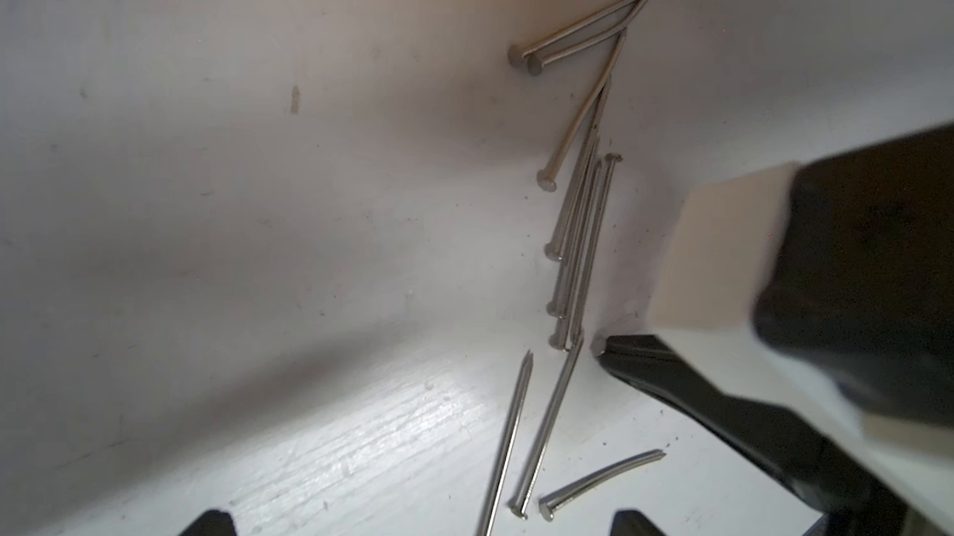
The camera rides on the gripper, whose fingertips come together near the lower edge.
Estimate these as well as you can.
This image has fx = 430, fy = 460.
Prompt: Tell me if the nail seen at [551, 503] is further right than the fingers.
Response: Yes.

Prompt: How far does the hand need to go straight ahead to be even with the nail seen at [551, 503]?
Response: 59mm.

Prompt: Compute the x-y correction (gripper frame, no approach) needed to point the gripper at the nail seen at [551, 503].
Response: Right by 51mm, down by 67mm.

